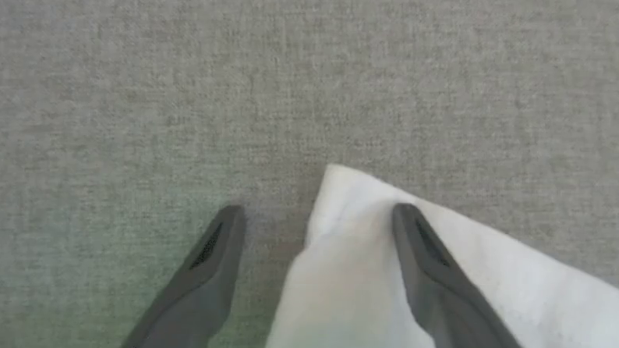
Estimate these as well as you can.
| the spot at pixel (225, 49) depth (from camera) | 11.9cm |
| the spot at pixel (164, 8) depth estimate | 12.0cm |
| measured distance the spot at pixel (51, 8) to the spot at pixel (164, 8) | 3.4cm |
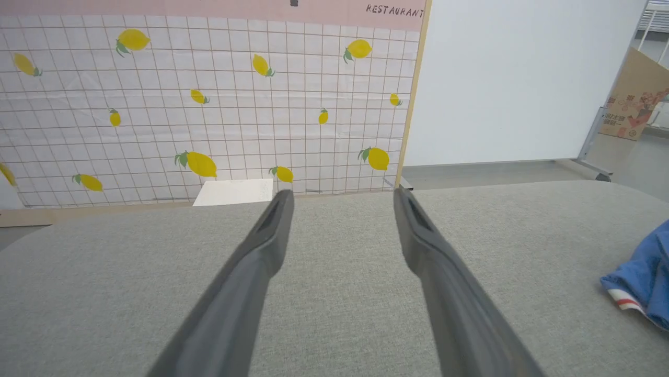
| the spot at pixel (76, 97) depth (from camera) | 61.0cm |
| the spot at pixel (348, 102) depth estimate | 73.9cm |
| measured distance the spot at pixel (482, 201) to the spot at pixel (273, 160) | 57.8cm |
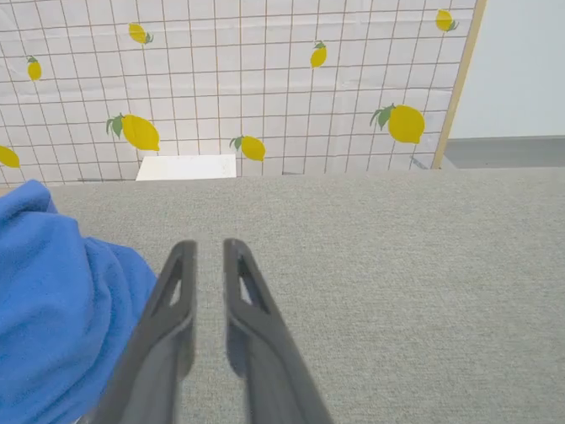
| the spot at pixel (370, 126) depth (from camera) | 89.4cm |
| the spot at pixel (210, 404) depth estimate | 21.9cm |
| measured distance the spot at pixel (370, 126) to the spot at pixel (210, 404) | 75.8cm |
